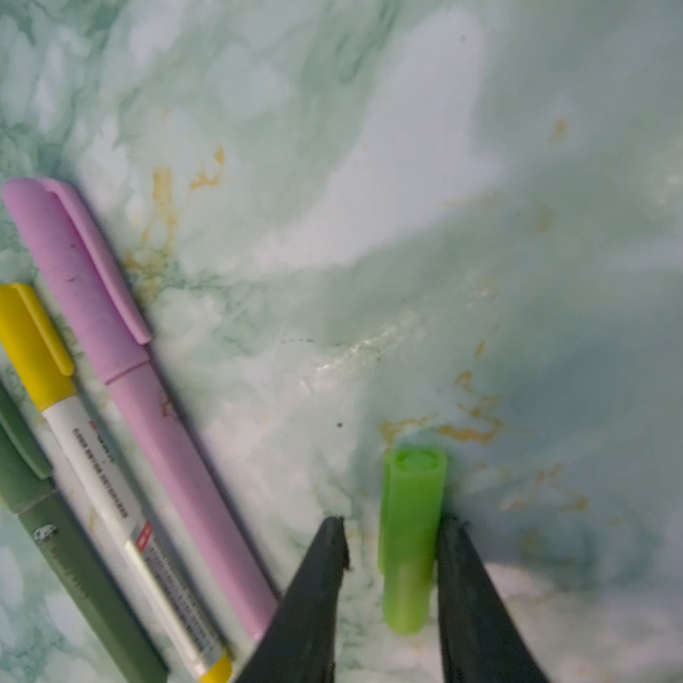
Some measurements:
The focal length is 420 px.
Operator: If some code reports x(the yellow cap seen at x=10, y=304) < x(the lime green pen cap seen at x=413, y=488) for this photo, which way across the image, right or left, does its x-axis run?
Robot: right
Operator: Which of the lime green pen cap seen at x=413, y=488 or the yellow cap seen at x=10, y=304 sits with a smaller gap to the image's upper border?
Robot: the yellow cap
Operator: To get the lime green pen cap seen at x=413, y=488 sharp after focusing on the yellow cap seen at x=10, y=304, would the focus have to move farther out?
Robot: no
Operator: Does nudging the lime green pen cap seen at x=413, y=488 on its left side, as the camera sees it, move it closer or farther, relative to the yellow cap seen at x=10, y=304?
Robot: farther
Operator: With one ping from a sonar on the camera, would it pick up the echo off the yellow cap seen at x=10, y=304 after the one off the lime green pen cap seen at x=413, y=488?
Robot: yes
